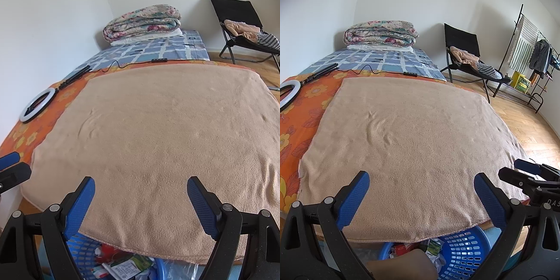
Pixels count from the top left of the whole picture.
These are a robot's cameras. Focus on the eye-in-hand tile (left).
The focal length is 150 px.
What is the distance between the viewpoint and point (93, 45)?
3.819 ft

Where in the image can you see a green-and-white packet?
[130, 266]

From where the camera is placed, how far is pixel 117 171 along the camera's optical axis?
0.812 ft

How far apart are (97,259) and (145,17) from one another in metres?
1.533

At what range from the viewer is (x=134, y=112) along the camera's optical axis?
34.0 centimetres

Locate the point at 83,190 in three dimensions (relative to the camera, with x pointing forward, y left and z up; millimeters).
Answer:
(92, 40, -35)

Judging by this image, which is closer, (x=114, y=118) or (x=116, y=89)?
(x=114, y=118)

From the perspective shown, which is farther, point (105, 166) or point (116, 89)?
point (116, 89)

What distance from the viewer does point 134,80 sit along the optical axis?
0.453m

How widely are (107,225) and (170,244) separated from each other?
0.097 meters

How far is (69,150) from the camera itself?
1.022 feet

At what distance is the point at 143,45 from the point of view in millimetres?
944

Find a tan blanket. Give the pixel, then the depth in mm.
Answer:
(177, 134), 268 mm

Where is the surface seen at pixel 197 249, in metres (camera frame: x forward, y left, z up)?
(0.140, -0.075, -0.143)

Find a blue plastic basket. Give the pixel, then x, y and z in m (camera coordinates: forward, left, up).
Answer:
[83,249], at (0.291, 0.157, -0.300)

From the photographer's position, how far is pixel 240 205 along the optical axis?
0.519 feet

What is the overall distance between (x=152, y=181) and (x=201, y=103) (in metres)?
0.215

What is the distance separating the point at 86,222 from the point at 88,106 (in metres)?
0.328

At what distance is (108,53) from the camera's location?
3.373 feet

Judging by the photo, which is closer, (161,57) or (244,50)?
(161,57)
